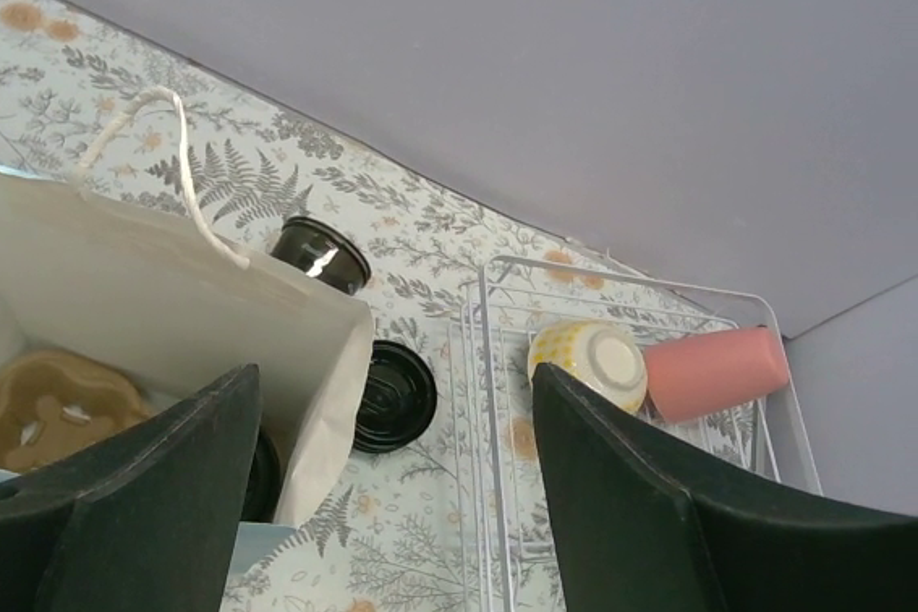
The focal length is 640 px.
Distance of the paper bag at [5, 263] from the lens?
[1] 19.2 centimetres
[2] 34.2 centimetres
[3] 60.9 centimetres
[2] 34.2 centimetres
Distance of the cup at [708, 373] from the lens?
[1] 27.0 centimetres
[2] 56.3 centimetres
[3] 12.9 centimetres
[2] 56.3 centimetres
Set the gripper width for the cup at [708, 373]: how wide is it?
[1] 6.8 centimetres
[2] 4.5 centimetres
[1] 6.8 centimetres
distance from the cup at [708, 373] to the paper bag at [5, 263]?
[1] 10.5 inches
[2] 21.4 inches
[2] 21.4 inches
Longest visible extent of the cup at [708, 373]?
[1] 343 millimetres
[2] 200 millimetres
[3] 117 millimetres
[3] 117 millimetres
